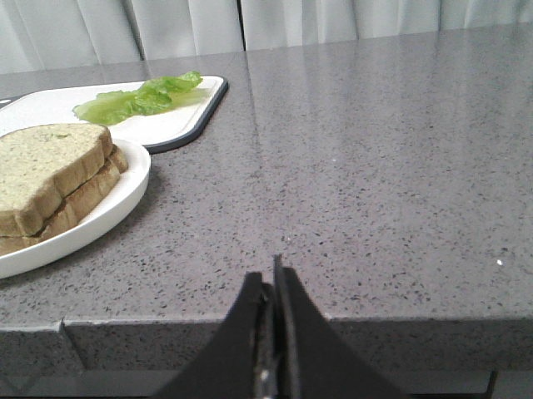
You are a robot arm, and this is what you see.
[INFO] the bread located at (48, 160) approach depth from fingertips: 19 centimetres
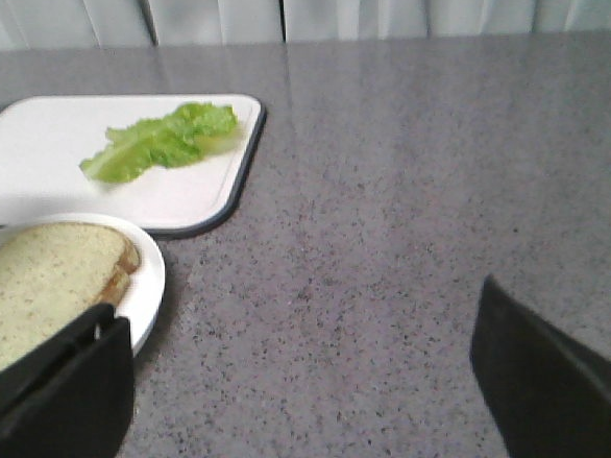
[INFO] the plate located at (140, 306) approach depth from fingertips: 19 centimetres
